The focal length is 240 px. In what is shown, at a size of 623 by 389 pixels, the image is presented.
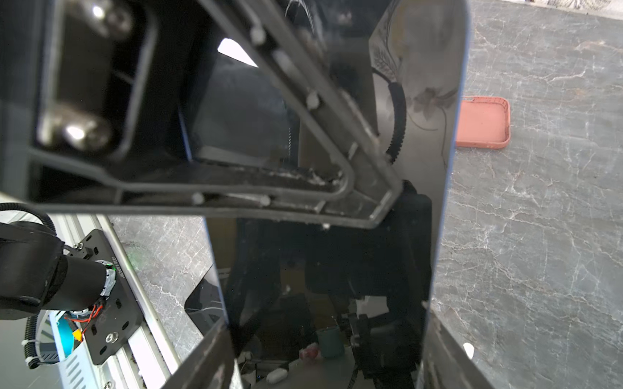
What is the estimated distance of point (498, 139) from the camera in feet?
0.98

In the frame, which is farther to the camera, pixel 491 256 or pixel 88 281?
pixel 88 281

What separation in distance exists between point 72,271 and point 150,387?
0.17 meters

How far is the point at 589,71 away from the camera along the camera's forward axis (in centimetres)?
30.1

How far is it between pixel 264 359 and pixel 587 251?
31.9 centimetres

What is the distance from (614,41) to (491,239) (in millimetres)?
330

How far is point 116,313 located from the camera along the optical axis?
351 mm

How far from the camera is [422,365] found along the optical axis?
0.09 meters

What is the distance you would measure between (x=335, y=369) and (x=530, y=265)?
10.11 inches

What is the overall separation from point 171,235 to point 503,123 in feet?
1.62

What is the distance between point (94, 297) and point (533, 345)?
0.52 m

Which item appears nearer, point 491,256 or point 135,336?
point 491,256

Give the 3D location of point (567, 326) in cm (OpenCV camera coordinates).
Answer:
(23.2, 11.2, 21.1)

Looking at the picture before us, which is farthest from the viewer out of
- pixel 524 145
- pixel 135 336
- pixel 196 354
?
pixel 135 336

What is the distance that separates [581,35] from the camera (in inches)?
12.84

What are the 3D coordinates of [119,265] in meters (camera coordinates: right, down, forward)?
(-0.291, 0.101, 0.395)

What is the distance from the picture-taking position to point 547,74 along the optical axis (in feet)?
1.04

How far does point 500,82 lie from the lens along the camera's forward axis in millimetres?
333

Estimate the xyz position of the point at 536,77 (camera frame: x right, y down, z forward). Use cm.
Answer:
(31.1, -15.2, 32.0)

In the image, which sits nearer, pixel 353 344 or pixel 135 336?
pixel 353 344

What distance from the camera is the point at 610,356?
19.5cm

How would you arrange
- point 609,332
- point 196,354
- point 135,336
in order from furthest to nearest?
1. point 135,336
2. point 609,332
3. point 196,354

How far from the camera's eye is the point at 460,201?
11.17 inches
